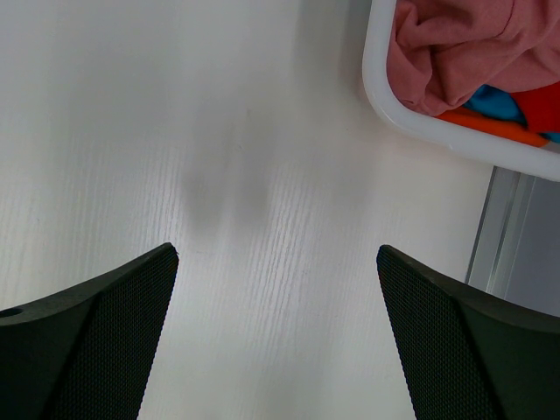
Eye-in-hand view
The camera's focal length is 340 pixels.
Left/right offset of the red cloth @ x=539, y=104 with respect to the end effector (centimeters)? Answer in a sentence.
Relative to the jaws, the side-to-side position of the red cloth @ x=539, y=104 is 17.9 centimeters right.
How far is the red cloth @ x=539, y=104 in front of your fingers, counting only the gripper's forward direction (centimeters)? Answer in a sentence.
The forward offset of the red cloth @ x=539, y=104 from the gripper's fingertips along the approach axis is 12.2 centimeters.
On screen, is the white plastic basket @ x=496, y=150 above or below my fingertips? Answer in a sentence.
In the photo, the white plastic basket @ x=496, y=150 is above the fingertips.
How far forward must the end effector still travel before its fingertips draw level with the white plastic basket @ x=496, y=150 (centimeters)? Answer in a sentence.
The along-axis distance from the fingertips to the white plastic basket @ x=496, y=150 works out to 8.0 centimeters.
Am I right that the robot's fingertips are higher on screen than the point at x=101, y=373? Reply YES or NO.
YES.
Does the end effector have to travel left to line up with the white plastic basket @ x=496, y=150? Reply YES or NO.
NO
